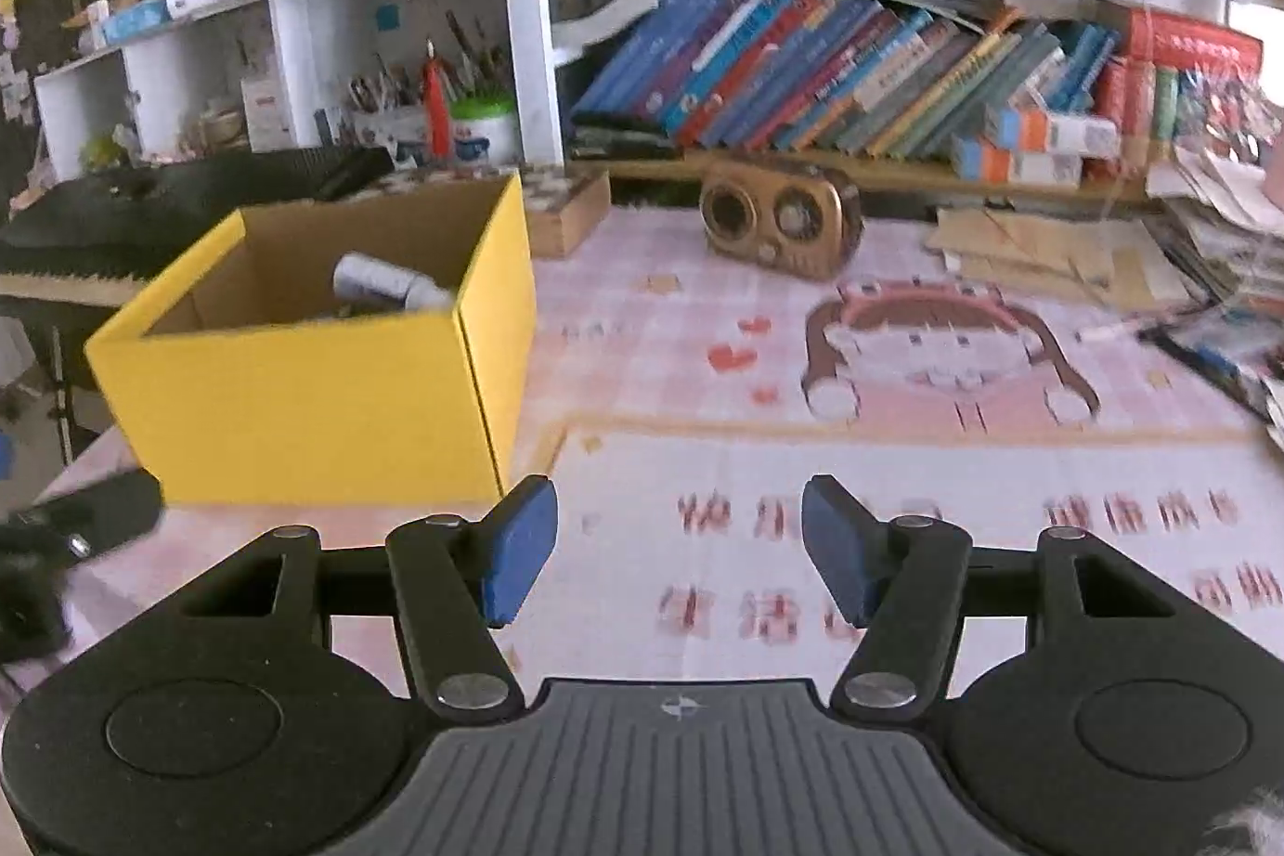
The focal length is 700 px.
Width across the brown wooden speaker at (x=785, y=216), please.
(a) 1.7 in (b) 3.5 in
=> b
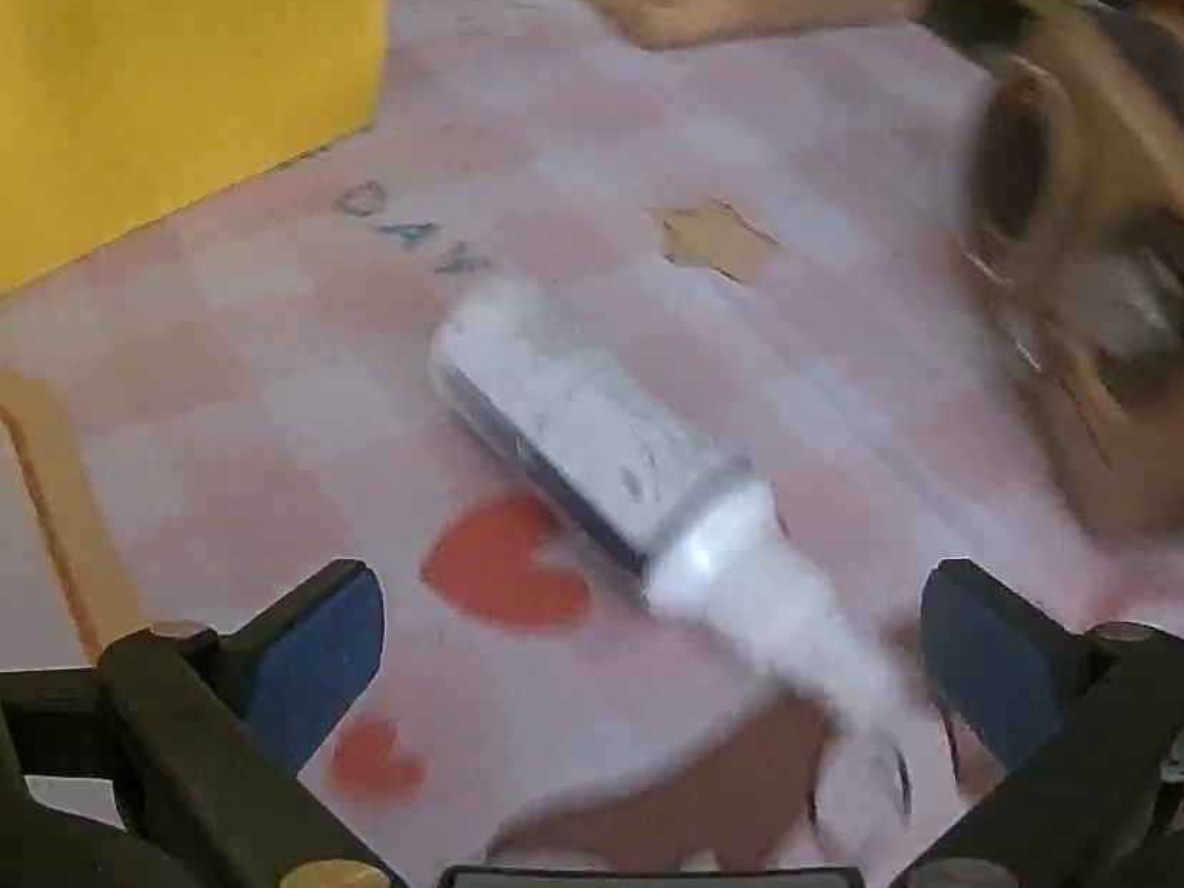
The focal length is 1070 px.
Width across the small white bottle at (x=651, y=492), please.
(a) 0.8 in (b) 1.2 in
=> b
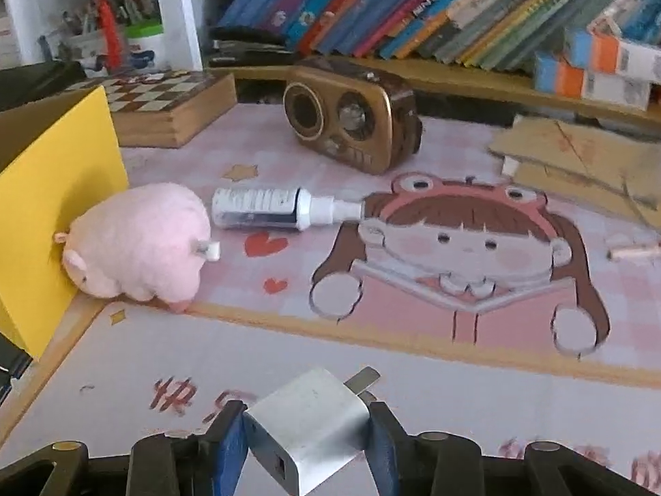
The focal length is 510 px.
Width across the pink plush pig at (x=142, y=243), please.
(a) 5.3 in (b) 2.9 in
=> b
